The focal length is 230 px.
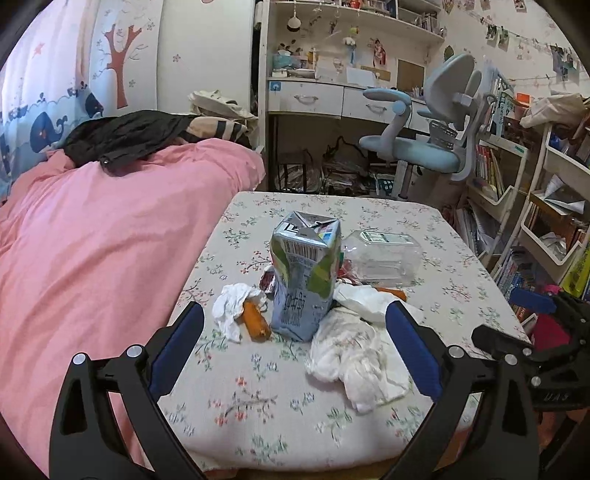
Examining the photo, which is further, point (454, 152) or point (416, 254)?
point (454, 152)

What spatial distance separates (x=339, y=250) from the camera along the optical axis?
0.180 m

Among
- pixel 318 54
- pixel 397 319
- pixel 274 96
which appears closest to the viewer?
pixel 397 319

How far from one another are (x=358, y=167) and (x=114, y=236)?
5.285 feet

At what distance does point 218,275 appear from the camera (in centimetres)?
29.0

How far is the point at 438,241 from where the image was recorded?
390 millimetres

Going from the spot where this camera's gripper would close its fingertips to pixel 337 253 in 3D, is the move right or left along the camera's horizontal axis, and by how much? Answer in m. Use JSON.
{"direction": "right", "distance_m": 0.035}

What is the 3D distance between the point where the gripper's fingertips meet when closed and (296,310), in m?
0.071

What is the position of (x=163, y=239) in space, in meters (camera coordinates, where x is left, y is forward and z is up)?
(0.188, 0.293, 0.002)

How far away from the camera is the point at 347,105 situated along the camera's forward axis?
3.548 ft

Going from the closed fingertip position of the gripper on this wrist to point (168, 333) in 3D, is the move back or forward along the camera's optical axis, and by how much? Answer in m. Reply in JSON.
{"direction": "back", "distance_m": 0.052}

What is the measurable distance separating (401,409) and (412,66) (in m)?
2.103

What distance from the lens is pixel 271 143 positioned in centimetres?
127.9

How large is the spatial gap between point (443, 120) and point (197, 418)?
93.1 cm

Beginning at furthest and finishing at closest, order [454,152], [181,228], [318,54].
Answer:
[318,54], [454,152], [181,228]

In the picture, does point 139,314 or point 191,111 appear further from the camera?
point 191,111

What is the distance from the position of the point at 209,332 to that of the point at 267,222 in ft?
0.779

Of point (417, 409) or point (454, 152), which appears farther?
point (454, 152)

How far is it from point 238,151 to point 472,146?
0.816 meters

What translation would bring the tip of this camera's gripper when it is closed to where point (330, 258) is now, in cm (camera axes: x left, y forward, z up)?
(-2.6, 2.8, 2.2)

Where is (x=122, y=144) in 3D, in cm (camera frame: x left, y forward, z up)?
(60.9, 58.5, 33.8)

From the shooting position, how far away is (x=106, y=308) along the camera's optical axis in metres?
0.171

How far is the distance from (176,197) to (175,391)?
0.333 metres

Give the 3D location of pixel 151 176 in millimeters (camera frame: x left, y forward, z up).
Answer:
(343, 457, 153)

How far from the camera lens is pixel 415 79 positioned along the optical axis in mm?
1318

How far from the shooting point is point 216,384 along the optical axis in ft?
0.550

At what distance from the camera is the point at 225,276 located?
11.40 inches
